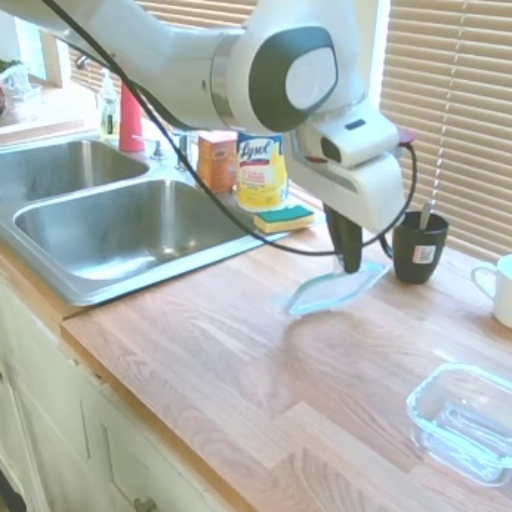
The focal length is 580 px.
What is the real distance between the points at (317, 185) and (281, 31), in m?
0.219
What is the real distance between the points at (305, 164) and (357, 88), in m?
0.127
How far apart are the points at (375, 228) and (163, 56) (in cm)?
26.6
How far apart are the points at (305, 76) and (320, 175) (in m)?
0.174
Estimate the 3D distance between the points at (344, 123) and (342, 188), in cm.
7.3
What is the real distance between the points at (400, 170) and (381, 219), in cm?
5.1
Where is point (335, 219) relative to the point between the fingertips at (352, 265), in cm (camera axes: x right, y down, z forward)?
-2.9, -5.4, -3.9
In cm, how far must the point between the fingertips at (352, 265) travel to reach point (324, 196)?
10.8
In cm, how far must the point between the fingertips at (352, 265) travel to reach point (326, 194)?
11.1
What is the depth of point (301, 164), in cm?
69.7
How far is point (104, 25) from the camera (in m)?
0.474
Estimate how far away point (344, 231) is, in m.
0.684
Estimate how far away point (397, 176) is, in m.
0.575
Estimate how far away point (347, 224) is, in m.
0.671
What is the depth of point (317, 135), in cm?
58.3
